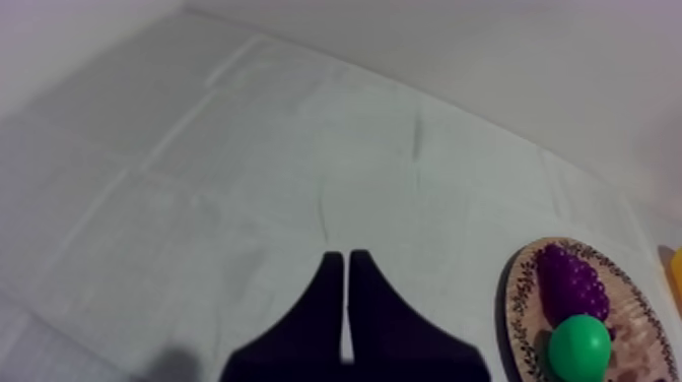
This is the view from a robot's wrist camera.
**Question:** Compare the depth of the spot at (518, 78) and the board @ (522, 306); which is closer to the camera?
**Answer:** the board @ (522, 306)

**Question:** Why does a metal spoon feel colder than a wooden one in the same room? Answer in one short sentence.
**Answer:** Metal conducts heat away from your hand faster than wood does.

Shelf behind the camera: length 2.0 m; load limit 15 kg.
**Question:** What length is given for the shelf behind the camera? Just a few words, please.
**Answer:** 2.0 m

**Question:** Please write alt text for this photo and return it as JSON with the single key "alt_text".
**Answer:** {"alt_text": "Dark gripper fingers above a pale surface, beside a round decorated plate with purple grapes and a round green object"}

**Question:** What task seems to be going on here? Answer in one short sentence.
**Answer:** A gripper seems to be set up for handling the items on or near the round plate.

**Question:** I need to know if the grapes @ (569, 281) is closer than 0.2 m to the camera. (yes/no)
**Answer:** no

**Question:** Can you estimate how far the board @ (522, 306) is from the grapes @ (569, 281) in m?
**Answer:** 0.058 m

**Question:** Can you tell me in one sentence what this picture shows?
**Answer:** A dark two-fingered gripper hovers over a pale surface, with a round, patterned wooden-looking plate holding a purple bunch of grapes and a green ball-like object on the right.

